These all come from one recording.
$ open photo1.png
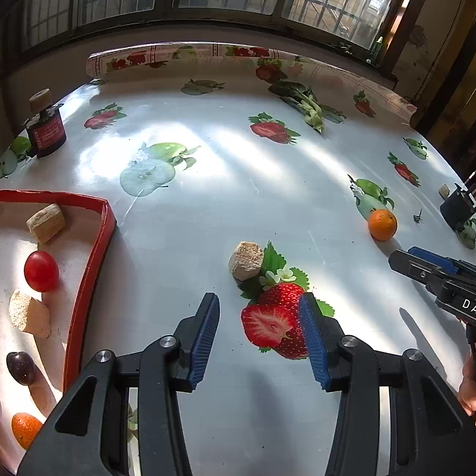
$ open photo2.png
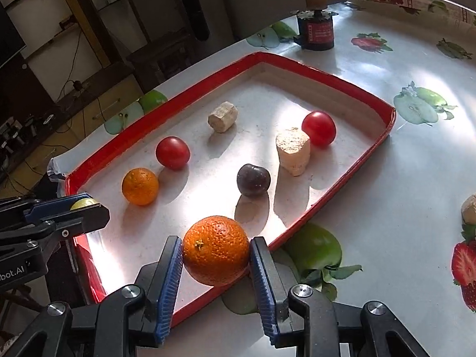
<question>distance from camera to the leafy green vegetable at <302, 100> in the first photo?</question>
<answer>About 36.5 centimetres.</answer>
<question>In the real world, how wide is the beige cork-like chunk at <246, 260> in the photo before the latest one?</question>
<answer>Just about 2.3 centimetres.</answer>
